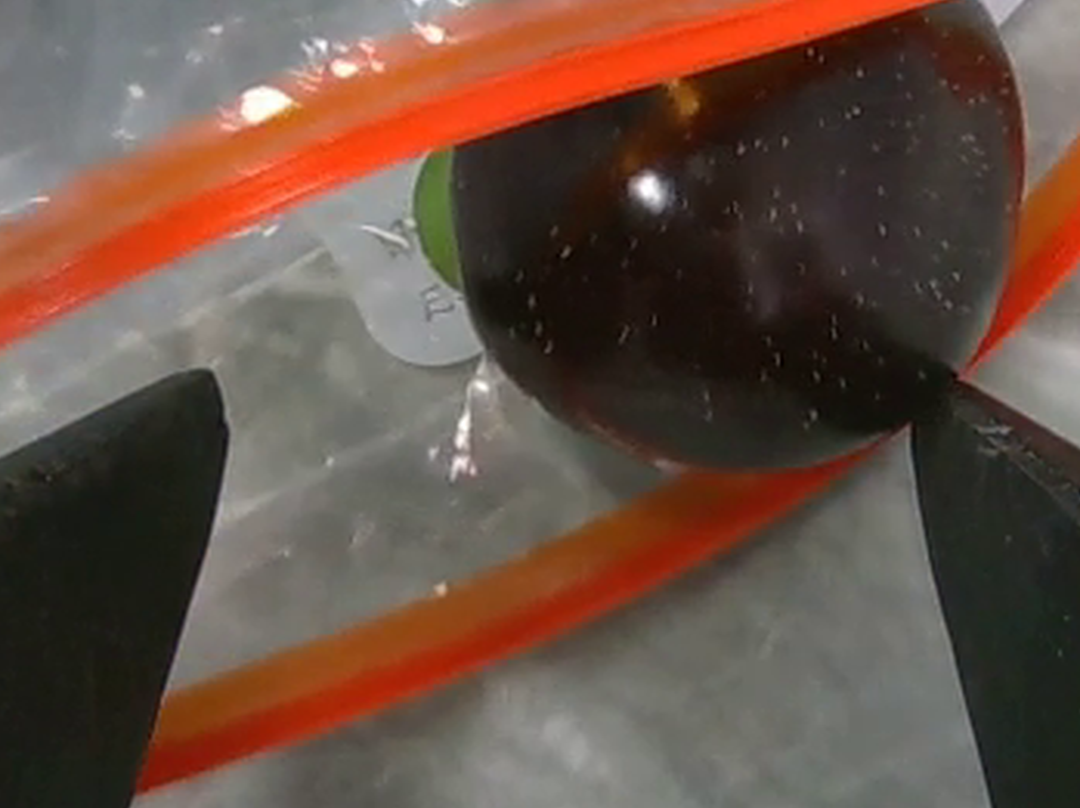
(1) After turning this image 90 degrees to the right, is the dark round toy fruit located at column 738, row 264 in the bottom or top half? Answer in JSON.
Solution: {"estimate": "bottom"}
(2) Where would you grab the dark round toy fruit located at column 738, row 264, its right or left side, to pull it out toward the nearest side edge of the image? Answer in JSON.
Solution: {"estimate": "right"}
